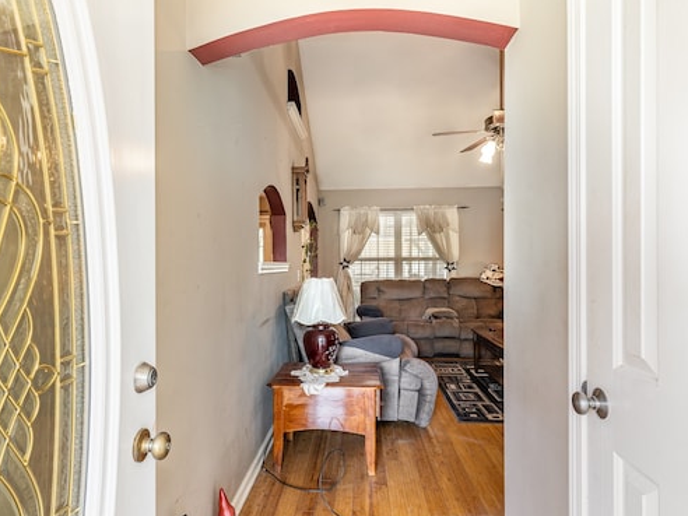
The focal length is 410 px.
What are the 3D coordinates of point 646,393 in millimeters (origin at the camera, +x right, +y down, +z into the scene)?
(552, 248, 770)

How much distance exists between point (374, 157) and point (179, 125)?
5.35 metres

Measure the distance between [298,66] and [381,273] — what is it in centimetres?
359

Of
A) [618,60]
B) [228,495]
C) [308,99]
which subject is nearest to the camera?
[618,60]

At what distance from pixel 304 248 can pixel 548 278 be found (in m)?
4.03

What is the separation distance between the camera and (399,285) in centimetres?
634

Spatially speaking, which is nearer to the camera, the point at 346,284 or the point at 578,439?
the point at 578,439

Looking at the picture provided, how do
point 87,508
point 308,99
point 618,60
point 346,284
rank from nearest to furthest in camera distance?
1. point 87,508
2. point 618,60
3. point 308,99
4. point 346,284

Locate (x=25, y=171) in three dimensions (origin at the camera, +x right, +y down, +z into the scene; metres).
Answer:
(-0.41, -0.11, 0.52)

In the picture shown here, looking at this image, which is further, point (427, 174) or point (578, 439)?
point (427, 174)

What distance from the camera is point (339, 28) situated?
5.09 ft

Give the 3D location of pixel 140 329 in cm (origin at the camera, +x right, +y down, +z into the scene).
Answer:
(-38, 13, 75)

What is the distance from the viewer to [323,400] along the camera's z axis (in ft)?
7.89

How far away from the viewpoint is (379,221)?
279 inches

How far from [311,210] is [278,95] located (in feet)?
9.39

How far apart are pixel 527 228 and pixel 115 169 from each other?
3.97 ft

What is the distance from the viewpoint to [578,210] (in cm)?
102

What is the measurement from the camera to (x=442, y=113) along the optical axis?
5838 millimetres

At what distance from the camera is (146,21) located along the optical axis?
2.63ft

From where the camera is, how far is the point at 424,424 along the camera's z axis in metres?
3.11

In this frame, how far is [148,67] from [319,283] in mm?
1911

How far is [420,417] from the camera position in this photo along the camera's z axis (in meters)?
3.12

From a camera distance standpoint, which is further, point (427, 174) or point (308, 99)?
point (427, 174)
